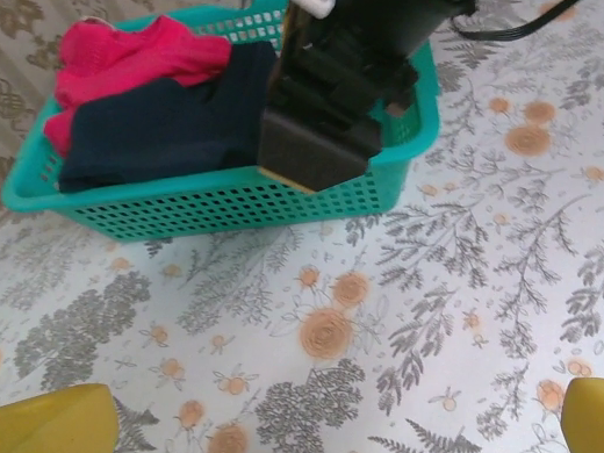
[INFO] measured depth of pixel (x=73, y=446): 83 mm
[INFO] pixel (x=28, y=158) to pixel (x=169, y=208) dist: 129 mm
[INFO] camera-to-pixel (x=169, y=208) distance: 384 mm
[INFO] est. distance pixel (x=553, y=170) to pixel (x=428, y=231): 126 mm
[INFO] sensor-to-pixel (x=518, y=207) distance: 370 mm
